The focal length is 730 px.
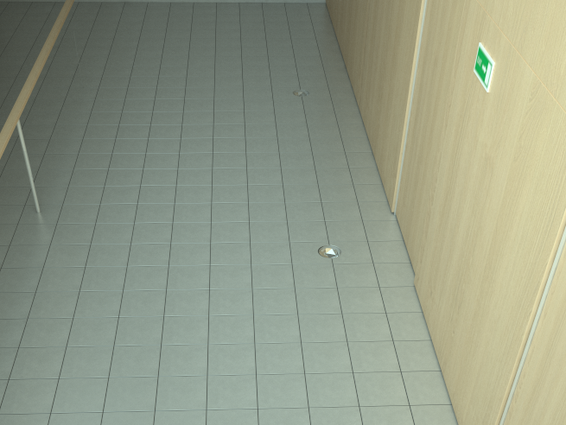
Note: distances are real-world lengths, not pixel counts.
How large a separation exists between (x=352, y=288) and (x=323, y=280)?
0.23 m

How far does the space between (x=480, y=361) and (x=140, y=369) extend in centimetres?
219

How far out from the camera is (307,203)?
6.73 metres

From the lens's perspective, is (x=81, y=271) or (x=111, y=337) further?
(x=81, y=271)

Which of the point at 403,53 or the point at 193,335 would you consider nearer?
the point at 193,335

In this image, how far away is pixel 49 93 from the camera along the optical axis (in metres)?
8.69

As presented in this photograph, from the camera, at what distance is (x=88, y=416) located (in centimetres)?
438

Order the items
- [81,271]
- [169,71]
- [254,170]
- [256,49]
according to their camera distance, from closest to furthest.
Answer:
1. [81,271]
2. [254,170]
3. [169,71]
4. [256,49]

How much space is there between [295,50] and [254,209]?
393cm

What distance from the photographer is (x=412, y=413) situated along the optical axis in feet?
14.7

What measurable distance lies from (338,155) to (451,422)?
12.0 feet

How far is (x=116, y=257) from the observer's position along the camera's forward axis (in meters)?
5.92

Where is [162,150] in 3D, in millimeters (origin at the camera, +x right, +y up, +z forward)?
(-1171, 566, 7557)

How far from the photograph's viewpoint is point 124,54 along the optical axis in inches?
384

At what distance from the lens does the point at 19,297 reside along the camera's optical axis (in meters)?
5.43

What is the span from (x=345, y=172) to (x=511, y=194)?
3.57m

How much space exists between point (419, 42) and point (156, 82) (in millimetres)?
3975

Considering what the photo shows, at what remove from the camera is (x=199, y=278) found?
224 inches

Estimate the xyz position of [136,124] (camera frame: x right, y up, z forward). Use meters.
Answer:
(-1.51, 0.86, 8.06)

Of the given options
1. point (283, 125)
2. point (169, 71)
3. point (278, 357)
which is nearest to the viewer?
point (278, 357)

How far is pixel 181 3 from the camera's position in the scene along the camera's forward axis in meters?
11.5

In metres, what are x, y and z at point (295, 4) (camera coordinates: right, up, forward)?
(0.17, 2.83, 11.62)

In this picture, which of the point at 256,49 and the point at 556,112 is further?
the point at 256,49
